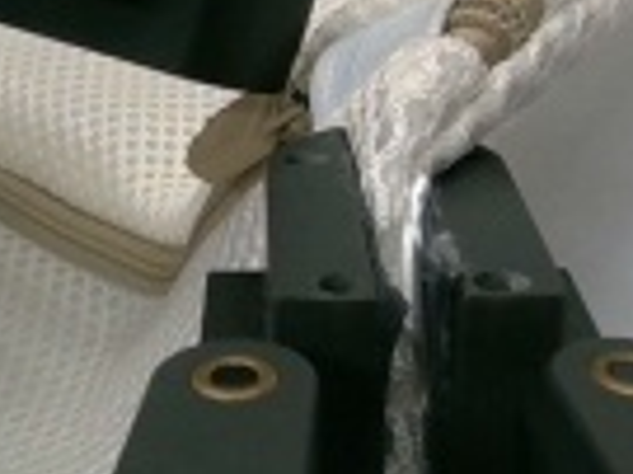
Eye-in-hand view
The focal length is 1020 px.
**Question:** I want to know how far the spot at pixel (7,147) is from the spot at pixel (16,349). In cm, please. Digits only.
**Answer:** 4.3

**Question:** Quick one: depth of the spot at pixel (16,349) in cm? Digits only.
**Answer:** 19.0

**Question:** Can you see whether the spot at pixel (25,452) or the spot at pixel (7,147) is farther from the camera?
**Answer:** spot at pixel (7,147)

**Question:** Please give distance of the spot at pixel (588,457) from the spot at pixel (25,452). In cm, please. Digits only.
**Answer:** 13.0

